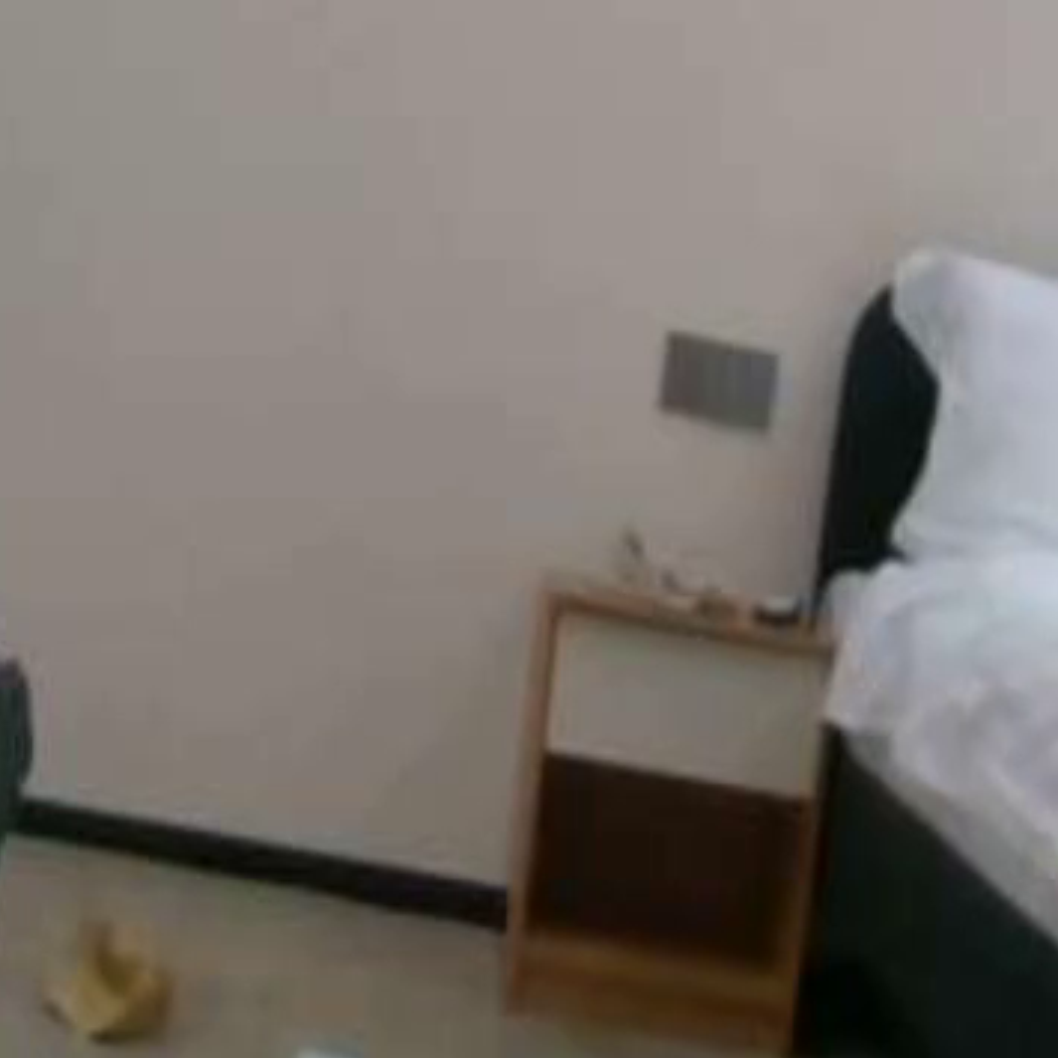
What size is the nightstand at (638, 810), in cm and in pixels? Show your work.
Actual size ≈ 40.8 cm
Opposite edges: (521, 797), (817, 832)
Size in the image = √((817 - 521)² + (832 - 797)²) = 298 px
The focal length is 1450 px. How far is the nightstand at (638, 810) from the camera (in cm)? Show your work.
Distance = focal length · actual size / size in the image = 1450 · 40.8 / 298 = 198.5 cm
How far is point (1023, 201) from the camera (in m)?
2.147
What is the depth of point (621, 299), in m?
2.168
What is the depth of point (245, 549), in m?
2.188
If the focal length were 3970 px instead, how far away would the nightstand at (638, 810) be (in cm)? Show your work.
Distance = focal length · actual size / size in the image = 3970 · 40.8 / 298 = 543.5 cm
